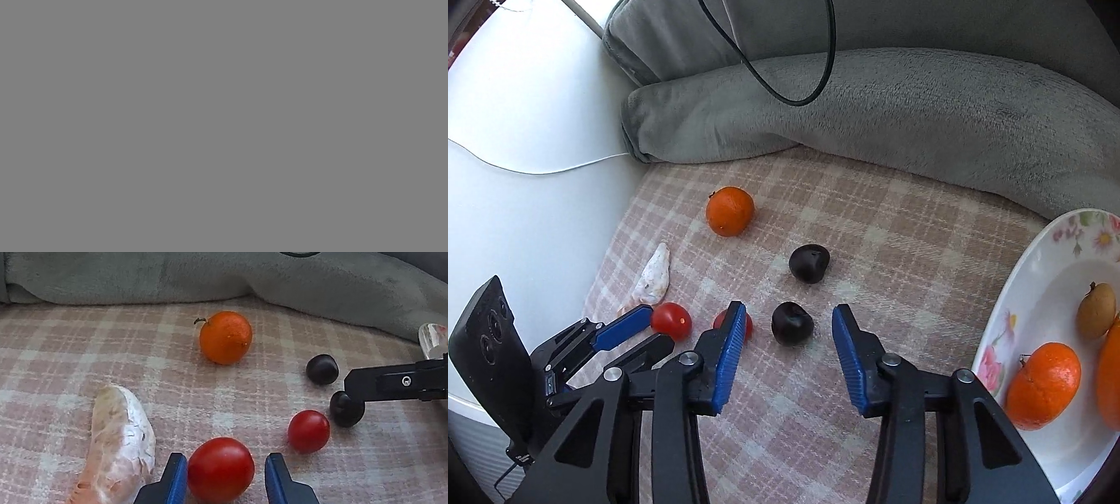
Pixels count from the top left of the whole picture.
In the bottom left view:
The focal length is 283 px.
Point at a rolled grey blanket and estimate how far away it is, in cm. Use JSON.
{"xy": [163, 262], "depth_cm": 21.1}
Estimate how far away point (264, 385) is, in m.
0.191
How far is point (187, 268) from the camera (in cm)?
21.5
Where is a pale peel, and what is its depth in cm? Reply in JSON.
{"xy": [117, 451], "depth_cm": 11.6}
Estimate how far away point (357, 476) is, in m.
0.157
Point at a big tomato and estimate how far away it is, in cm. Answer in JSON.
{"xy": [222, 469], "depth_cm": 12.0}
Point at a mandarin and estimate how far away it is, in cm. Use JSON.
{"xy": [225, 337], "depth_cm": 17.7}
